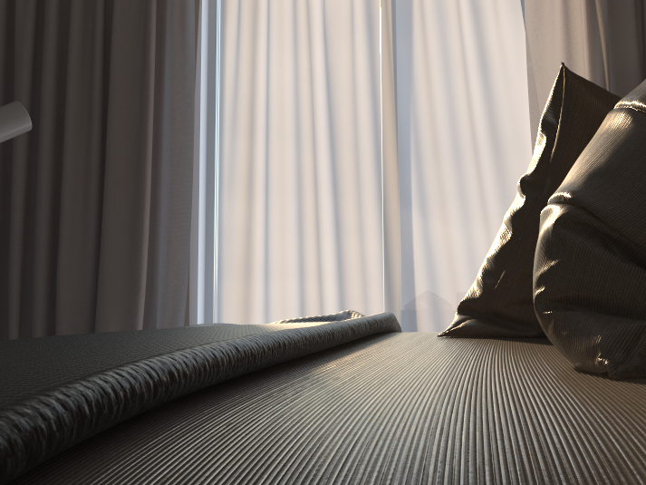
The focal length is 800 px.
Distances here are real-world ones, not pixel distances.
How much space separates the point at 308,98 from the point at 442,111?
59 centimetres

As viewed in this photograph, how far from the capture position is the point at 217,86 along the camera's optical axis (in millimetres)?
3476

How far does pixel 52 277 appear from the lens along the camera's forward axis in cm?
338

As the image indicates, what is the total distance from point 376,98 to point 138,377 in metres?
3.07

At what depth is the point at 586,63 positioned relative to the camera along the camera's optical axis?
3414 mm

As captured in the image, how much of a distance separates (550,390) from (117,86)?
3118 millimetres

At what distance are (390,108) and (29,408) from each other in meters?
3.14

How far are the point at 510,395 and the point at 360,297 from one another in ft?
9.28

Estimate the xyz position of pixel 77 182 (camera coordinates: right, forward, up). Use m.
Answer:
(-1.02, 3.38, 0.25)

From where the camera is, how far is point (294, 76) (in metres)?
3.44

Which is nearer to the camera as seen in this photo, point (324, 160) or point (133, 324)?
point (133, 324)

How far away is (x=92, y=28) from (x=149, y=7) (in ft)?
0.91

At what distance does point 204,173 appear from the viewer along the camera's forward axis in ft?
11.3

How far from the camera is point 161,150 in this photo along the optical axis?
3.45m

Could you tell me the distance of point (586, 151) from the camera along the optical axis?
0.80 m

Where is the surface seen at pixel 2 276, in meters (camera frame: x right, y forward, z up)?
(-1.34, 3.43, -0.14)

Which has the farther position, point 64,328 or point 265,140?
point 265,140

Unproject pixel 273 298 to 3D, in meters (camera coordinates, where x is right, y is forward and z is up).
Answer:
(-0.21, 3.39, -0.23)

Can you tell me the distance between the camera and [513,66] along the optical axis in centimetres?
342

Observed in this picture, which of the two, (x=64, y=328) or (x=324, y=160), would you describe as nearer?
(x=64, y=328)

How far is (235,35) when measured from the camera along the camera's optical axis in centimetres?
350
